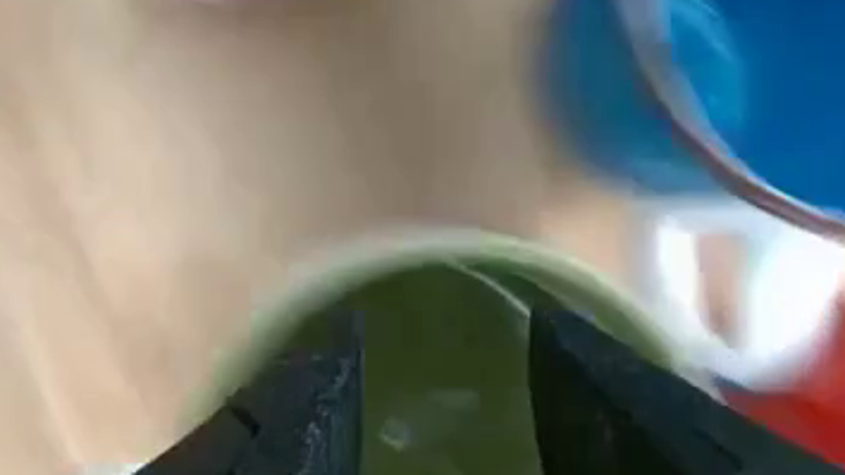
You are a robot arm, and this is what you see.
Prompt: Can you tell me which way the gripper should slide sideways to avoid the white handle at (786, 278)?
1. right
2. left
Response: 2.

Prompt: Does pushing the gripper 2 in ahead make its fingertips overshoot the white handle at (786, 278)?
1. No
2. Yes
Response: 1.

